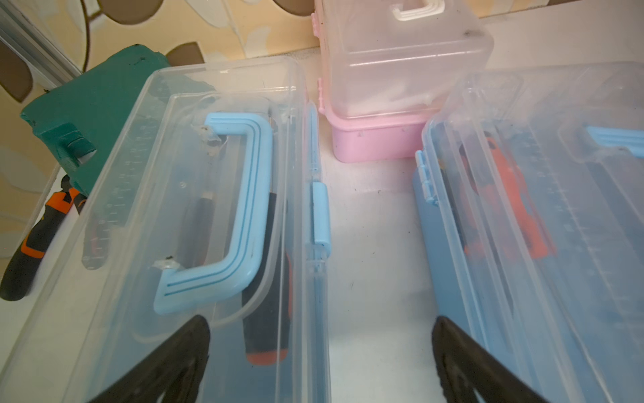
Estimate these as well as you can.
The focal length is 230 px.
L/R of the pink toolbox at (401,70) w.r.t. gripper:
right
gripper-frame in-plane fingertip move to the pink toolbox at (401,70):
right: 6.9cm, then up: 9.3cm
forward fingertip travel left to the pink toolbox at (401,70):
15.8cm
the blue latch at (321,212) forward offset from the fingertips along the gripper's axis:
8.6cm
